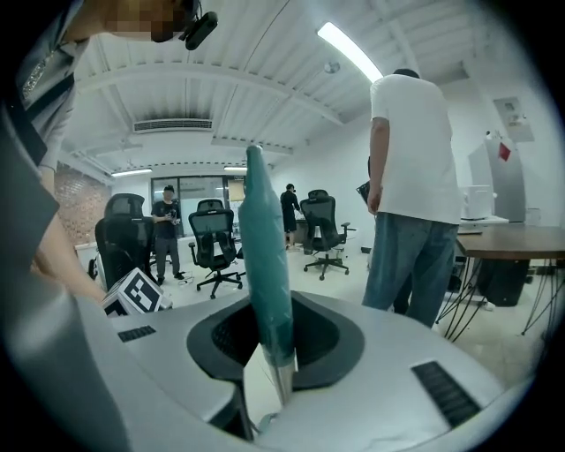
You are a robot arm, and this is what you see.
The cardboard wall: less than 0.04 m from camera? can't see any cardboard wall
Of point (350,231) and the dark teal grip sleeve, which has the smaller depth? the dark teal grip sleeve
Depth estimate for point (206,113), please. 1.80 m
